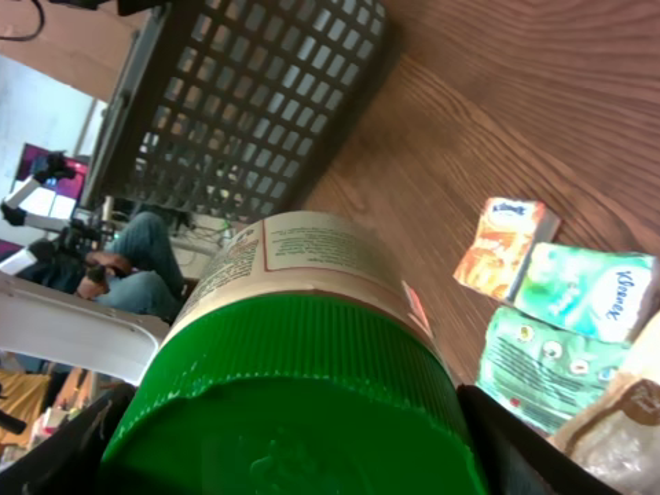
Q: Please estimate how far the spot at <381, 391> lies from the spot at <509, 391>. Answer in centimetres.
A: Around 26.0 cm.
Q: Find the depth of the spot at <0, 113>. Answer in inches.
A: It's 138.3 in away.
